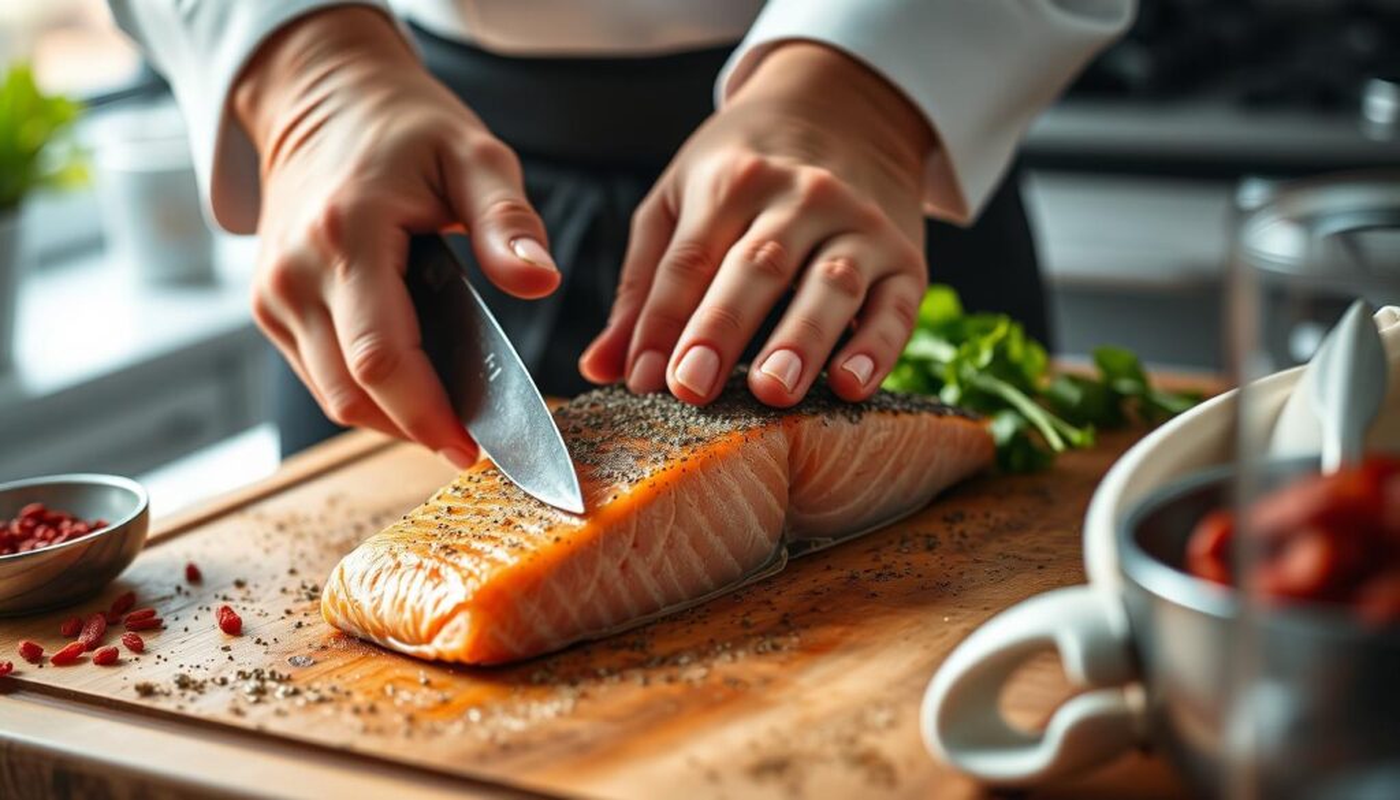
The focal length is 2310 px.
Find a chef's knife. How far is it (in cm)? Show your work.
Position in the image: (486, 378)
Edge pixels: (410, 242), (573, 512)
Size in pixels = sqrt((573 - 410)^2 + (512 - 242)^2) = 315 px
True size: about 10.1 cm
Depth = focal length * true size / size in pixels = 2310 * 10.1 / 315 = 74.1 cm
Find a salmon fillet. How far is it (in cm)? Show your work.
Position in the image: (645, 518)
Edge pixels: (321, 609), (982, 423)
Size in pixels = sqrt((982 - 321)^2 + (609 - 423)^2) = 687 px
True size: about 20.9 cm
Depth = focal length * true size / size in pixels = 2310 * 20.9 / 687 = 70.3 cm
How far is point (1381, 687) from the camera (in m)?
0.503
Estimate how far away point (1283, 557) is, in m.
0.511
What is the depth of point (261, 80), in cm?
84.6
